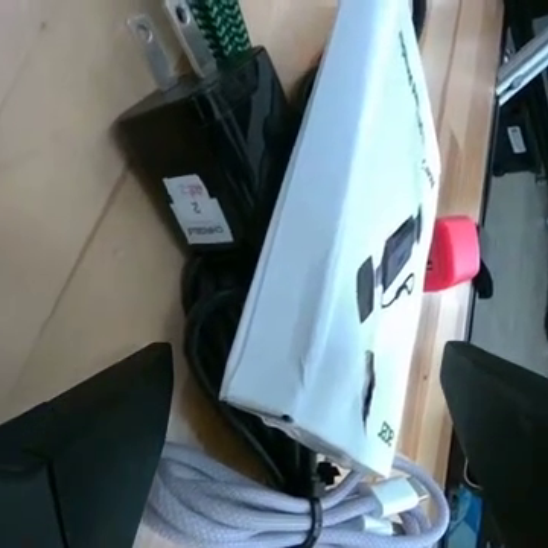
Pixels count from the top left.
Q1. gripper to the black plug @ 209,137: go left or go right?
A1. left

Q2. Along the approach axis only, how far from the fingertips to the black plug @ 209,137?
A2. 1 cm

